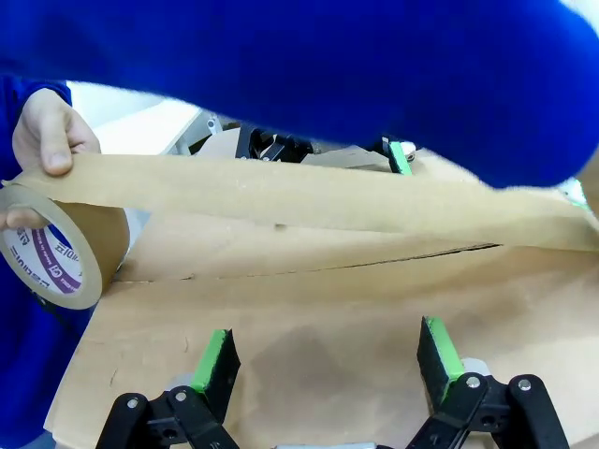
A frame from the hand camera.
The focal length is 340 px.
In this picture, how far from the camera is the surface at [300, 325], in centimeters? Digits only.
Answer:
17.6
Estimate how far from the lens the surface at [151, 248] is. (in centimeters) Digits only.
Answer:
25.6
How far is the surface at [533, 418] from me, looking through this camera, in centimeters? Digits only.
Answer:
6.6
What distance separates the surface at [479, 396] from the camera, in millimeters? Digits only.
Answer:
81
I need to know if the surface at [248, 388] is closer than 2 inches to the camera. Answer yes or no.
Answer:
No
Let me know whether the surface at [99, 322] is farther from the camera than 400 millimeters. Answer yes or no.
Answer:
No
